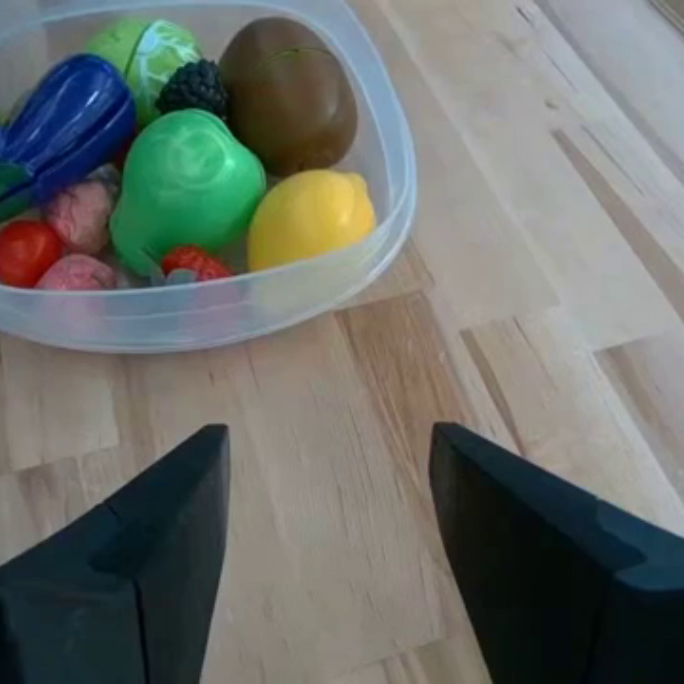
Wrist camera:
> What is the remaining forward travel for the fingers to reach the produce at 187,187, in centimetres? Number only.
11.5
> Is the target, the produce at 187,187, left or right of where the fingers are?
left
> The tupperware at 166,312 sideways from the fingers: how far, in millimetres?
48 left
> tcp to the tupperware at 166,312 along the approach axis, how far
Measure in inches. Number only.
3.8
